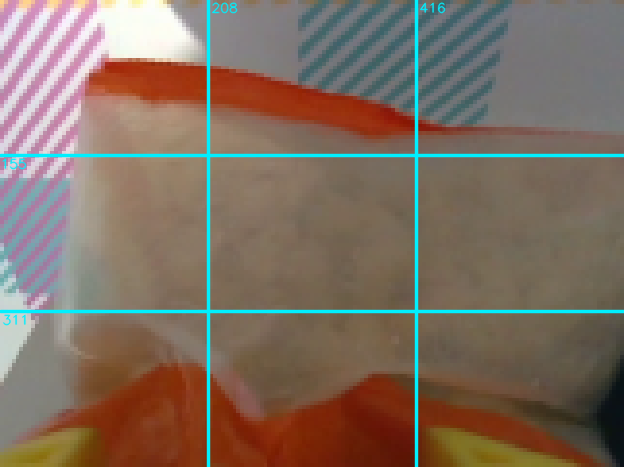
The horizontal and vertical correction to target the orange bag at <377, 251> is 2.7 cm to the right and 1.8 cm up.
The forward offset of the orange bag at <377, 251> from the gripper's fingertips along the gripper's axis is 4.4 cm.
